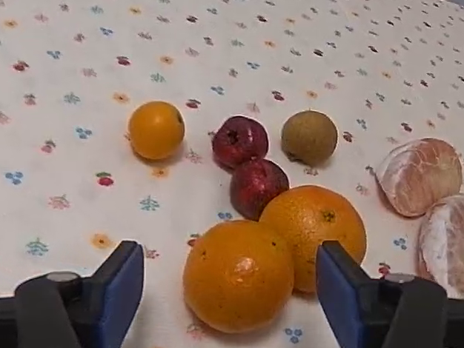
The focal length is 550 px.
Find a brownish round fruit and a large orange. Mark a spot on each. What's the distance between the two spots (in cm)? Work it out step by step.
Brownish round fruit: pixel (307, 133), depth ~ 26.7 cm
Large orange: pixel (237, 277), depth ~ 17.3 cm
Difference in the image plane ~ 5.6 cm
Depth difference = 26.7 - 17.3 = 9.4 cm
Total distance = sqrt(difference in the image plane**2 + depth difference**2) = sqrt(5.6**2 + 9.4**2) = 10.9 cm
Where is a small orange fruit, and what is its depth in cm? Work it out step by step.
Location: (155, 126)
Opposite edges: (149, 102), (163, 158)
Apparent size = sqrt((163 - 149)**2 + (158 - 102)**2) = 58 px
Real size ~ 2.5 cm
Depth = focal length * real size / apparent size = 550 * 2.5 / 58 = 23.7 cm
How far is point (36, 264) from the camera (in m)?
0.183
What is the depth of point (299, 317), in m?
0.204
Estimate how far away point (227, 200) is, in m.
0.240
